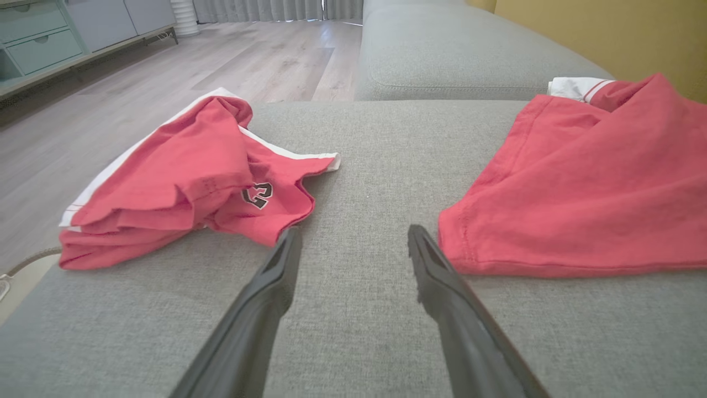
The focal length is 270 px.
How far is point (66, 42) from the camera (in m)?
1.459
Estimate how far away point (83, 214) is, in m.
0.180
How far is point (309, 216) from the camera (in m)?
0.200
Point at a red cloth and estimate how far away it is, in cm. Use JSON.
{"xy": [202, 176], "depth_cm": 14.6}
